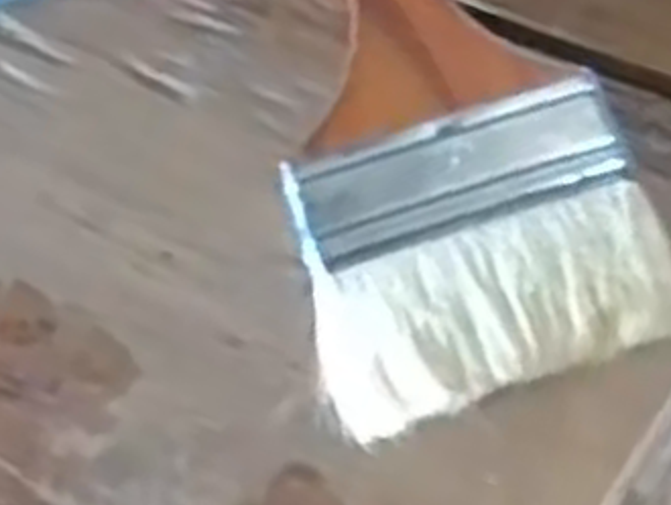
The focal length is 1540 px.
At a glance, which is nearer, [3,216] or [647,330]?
[647,330]

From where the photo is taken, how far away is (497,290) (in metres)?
0.33

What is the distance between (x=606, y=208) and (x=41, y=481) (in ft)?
0.44

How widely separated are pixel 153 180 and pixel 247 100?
30 mm

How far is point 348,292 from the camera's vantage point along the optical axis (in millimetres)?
333

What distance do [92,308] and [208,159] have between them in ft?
0.14

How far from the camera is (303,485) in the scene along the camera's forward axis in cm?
32.9

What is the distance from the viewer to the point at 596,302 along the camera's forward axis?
32.5 centimetres

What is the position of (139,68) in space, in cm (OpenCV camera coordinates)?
(-4.7, -4.5, 37.7)

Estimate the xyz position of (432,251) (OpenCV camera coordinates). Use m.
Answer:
(0.021, 0.000, 0.334)

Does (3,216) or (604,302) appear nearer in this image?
(604,302)

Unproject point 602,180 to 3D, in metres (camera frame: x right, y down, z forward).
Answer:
(0.059, -0.016, 0.335)

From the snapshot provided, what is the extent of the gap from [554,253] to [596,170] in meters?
0.02

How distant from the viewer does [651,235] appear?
0.33 m

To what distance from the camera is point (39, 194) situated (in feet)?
1.21

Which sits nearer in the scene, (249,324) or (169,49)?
(249,324)

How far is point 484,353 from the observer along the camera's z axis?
324 millimetres

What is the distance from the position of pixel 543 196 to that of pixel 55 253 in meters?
0.11

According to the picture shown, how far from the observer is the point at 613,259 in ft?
1.07

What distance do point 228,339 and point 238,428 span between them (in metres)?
0.02

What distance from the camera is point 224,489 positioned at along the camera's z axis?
332 millimetres
